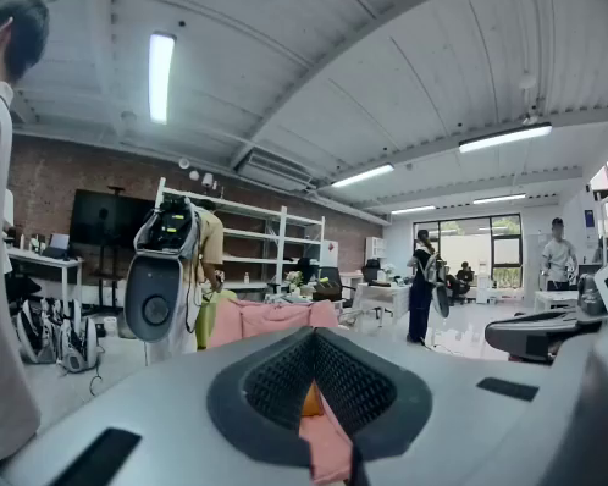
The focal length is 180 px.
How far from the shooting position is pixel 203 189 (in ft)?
9.613

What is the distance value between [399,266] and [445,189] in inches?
120.67

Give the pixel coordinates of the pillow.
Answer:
[309,401]

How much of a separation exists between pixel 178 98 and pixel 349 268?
17.565 feet

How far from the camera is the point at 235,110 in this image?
1973 millimetres

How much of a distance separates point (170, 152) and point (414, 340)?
4.687 m

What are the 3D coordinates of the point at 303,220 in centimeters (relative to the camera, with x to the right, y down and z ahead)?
(-1.3, -44.3, 359.1)

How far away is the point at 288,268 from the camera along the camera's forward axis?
357.7 centimetres

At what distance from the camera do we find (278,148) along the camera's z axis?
290.4cm

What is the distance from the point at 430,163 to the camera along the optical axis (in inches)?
110.51

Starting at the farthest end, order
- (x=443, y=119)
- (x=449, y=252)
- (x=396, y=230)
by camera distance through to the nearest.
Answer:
(x=396, y=230)
(x=449, y=252)
(x=443, y=119)

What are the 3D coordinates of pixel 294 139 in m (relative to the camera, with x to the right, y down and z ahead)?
(-0.153, -1.604, 2.643)

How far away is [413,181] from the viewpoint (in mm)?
3660

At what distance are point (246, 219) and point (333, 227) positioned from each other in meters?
2.509

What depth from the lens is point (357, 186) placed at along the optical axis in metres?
4.329

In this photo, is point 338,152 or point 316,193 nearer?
point 338,152

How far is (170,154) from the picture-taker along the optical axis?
8.191 feet

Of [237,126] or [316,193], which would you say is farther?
[316,193]
